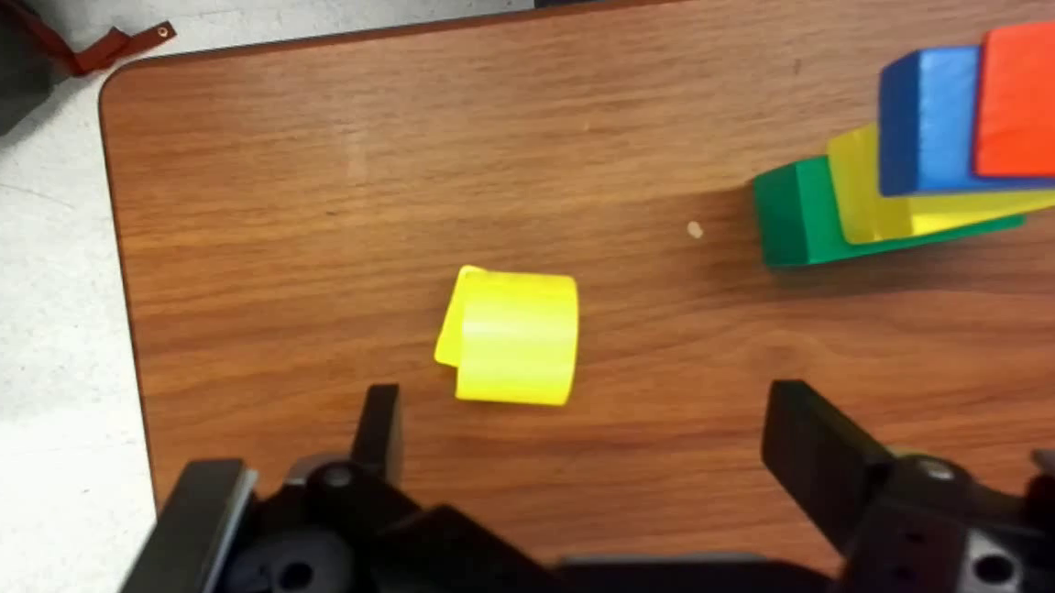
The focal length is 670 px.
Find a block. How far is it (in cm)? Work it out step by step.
Pixel: (931, 79)
Endpoints: (963, 47), (970, 192)
Span in the image = sqrt((970 - 963)^2 + (192 - 47)^2) = 145 px
True span ≈ 2.9 cm
Distance = focal length * true span / span in the image = 670 * 2.9 / 145 = 13.4 cm
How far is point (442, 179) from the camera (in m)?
0.223
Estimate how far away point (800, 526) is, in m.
0.229
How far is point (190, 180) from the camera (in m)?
0.226
